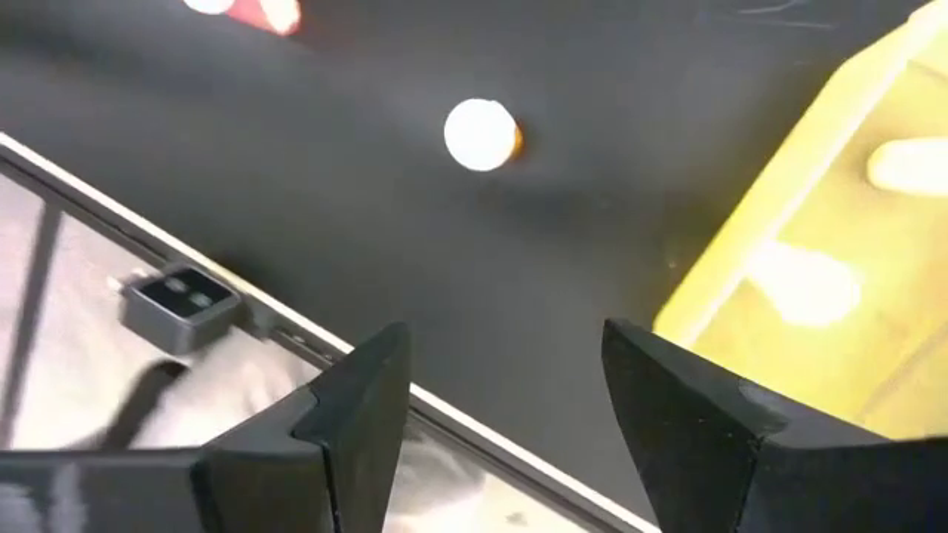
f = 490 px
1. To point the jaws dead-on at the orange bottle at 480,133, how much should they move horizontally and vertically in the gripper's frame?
0.3 in to the left / 1.4 in up.
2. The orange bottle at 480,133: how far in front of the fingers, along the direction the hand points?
4.0 in.
